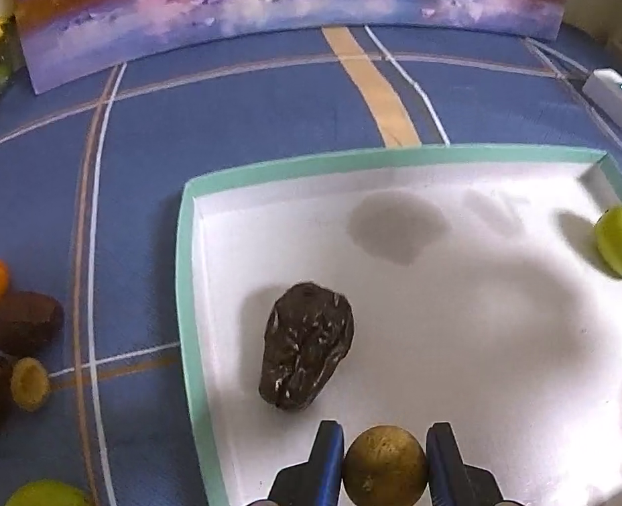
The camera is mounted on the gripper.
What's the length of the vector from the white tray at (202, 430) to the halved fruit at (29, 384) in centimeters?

10.2 cm

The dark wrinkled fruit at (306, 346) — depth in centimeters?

16.3 cm

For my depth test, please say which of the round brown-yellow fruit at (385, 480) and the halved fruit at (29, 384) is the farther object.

The halved fruit

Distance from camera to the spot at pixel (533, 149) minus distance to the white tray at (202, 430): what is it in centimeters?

9.3 cm

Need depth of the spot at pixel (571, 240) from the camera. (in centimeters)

23.2 cm

